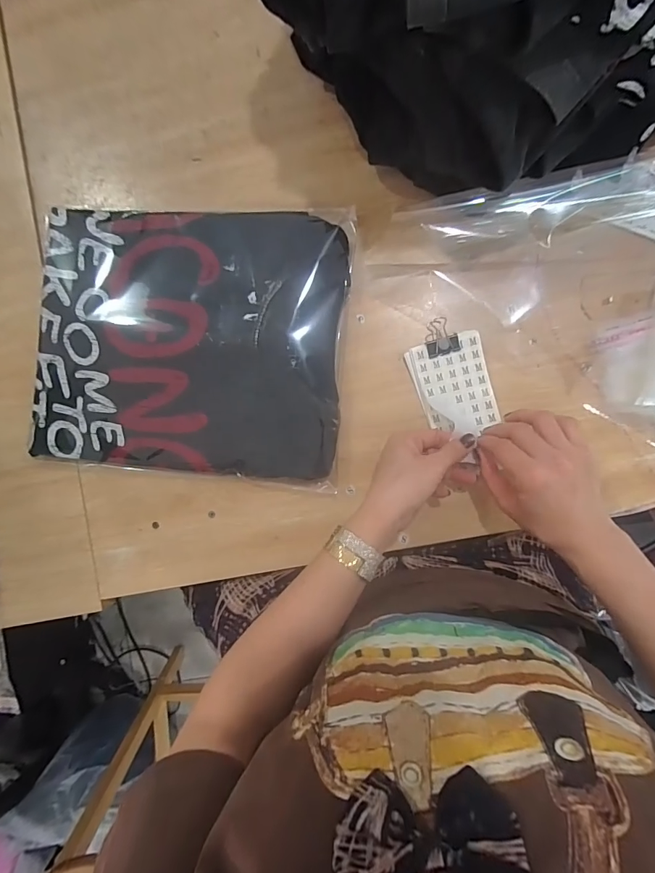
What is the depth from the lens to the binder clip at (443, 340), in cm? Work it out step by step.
Edge pixels: (435, 318), (446, 355)
True size across the view ≈ 4.0 cm
Size in pixels = √((446 - 435)² + (355 - 318)²) = 39 px
Focal length ≈ 410 px
Distance from the camera = focal length · true size / size in pixels = 410 · 4.0 / 39 = 42.1 cm
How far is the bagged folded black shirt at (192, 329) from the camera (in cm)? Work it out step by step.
Edge pixels: (38, 346), (338, 346)
True size across the view ≈ 32.6 cm
Size in pixels = 338 - 38 = 300 px
Distance from the camera = focal length · true size / size in pixels = 410 · 32.6 / 300 = 44.6 cm
